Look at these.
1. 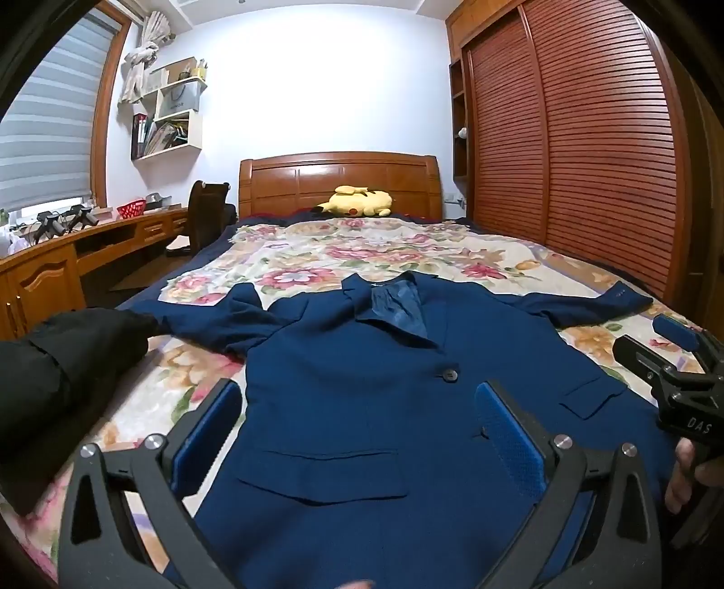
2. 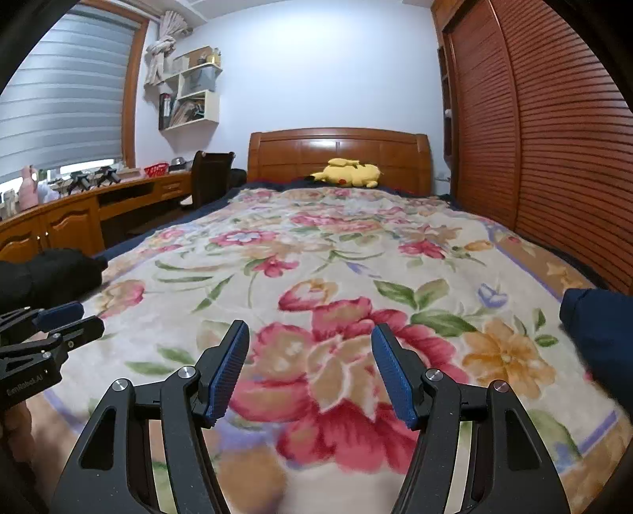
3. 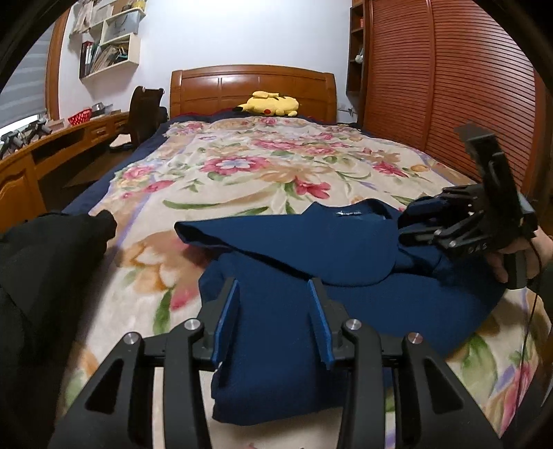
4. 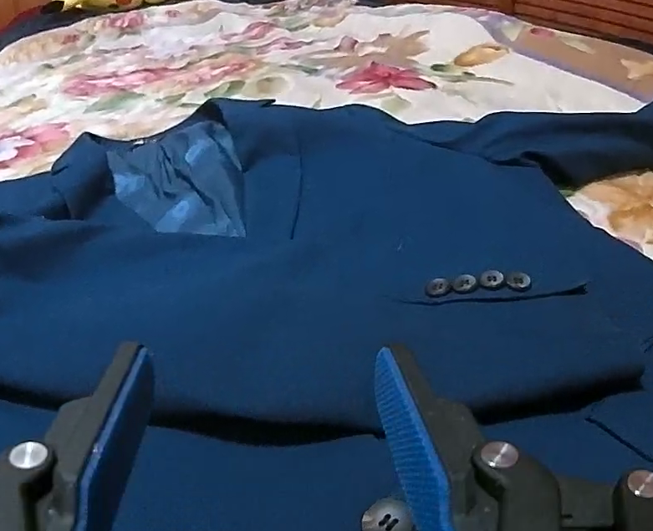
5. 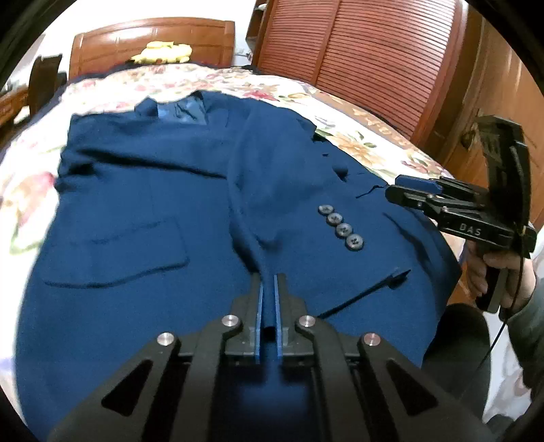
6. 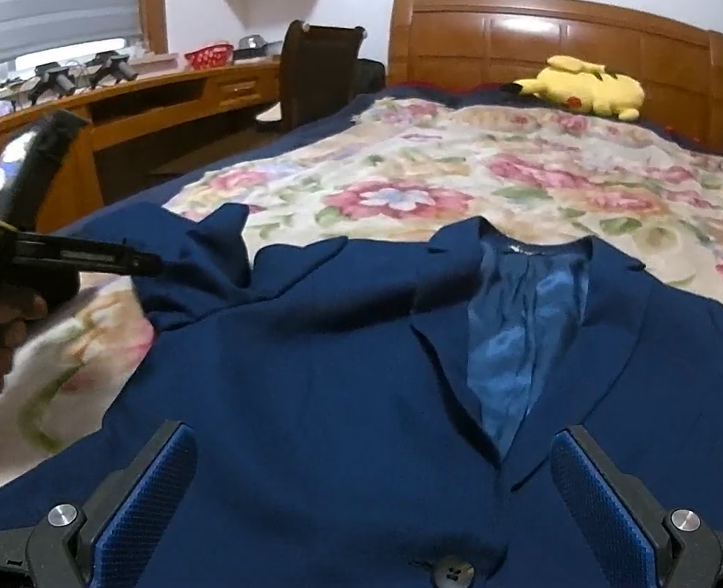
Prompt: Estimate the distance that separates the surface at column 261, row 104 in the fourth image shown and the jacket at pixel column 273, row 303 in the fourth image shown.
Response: About 10.2 inches.

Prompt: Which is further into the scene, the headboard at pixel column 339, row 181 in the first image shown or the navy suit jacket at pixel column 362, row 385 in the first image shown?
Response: The headboard.

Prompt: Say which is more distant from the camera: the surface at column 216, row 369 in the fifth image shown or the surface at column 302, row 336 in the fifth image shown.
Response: The surface at column 302, row 336 in the fifth image shown.

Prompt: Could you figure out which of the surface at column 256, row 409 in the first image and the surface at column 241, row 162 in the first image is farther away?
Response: The surface at column 241, row 162 in the first image.

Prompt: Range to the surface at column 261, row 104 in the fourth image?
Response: About 17.8 inches.

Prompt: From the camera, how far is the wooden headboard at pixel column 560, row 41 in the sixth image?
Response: About 52.5 inches.

